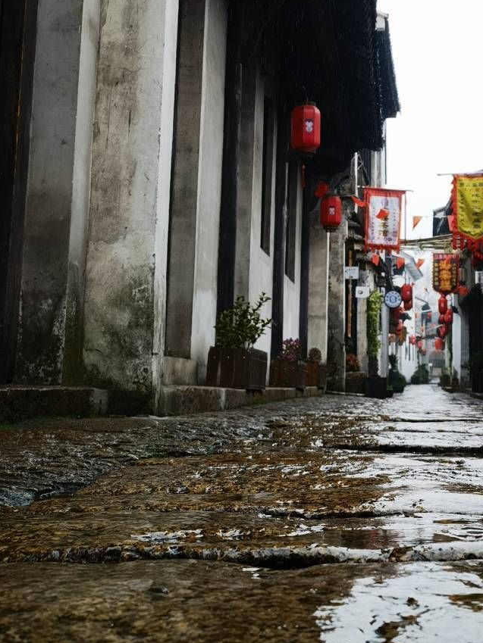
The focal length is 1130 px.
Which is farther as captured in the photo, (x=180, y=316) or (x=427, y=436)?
(x=180, y=316)

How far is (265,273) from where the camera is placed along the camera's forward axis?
42.6 feet

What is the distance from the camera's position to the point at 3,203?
554 centimetres

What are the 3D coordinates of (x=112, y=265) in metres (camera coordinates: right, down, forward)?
(-0.70, -0.32, 6.35)

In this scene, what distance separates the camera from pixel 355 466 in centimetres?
320

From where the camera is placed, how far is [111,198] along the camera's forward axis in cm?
636

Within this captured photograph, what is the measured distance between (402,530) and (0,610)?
77 cm

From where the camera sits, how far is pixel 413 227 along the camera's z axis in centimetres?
3613

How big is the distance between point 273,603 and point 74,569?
33cm

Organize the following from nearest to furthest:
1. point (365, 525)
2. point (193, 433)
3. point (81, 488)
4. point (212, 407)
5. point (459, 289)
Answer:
point (365, 525) → point (81, 488) → point (193, 433) → point (212, 407) → point (459, 289)

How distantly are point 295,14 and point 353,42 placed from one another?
6.47 ft

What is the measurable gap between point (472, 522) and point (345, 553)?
42 cm

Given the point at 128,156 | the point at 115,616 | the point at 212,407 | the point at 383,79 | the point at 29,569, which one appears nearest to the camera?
the point at 115,616

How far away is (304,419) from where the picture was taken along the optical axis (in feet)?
23.3

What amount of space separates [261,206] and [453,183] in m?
10.4

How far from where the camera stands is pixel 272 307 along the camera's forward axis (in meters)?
13.7

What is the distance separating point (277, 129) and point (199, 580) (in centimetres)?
1312

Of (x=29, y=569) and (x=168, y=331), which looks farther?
(x=168, y=331)

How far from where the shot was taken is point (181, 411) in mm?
7037

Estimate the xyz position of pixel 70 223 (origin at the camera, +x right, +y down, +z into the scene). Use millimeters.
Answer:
(-875, -517, 5966)

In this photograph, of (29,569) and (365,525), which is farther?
(365,525)

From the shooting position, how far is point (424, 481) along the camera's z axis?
272 centimetres

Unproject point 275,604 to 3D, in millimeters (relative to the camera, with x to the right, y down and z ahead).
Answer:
(35, 266, 1141)
